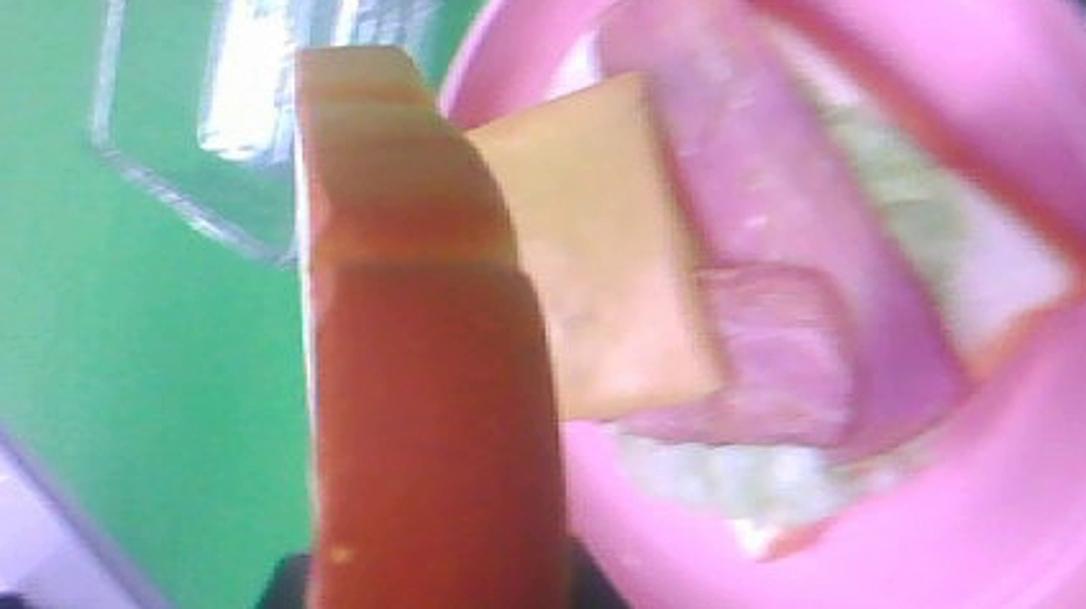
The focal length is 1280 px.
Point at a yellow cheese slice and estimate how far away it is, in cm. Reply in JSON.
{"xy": [608, 249], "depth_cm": 31.7}
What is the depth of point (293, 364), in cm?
49.5
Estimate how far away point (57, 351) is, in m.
0.64
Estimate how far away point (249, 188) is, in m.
0.50
